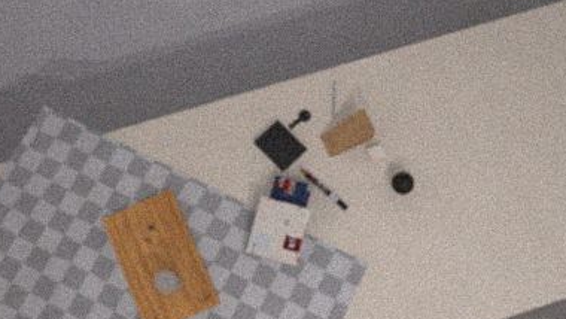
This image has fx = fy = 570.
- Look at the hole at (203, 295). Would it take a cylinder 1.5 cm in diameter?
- yep
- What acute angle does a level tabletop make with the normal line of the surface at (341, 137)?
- 60°
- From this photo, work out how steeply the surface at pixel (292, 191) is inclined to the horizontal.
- 0°
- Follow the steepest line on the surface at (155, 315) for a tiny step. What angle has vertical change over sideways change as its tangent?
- 1°
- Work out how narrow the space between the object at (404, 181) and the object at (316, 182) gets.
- 8.3 cm
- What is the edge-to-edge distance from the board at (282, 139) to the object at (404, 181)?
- 16.0 cm
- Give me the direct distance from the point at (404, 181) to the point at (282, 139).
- 23.0 cm
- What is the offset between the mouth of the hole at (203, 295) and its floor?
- 0.7 cm
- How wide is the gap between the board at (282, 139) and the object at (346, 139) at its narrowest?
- 3.1 cm
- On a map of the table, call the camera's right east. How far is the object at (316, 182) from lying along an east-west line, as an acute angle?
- 42°
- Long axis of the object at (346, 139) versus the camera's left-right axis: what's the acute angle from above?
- 24°
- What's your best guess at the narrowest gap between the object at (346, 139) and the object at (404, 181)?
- 8.0 cm
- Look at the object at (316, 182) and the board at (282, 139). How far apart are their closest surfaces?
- 1.2 cm
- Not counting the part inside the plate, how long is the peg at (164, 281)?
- 5.3 cm
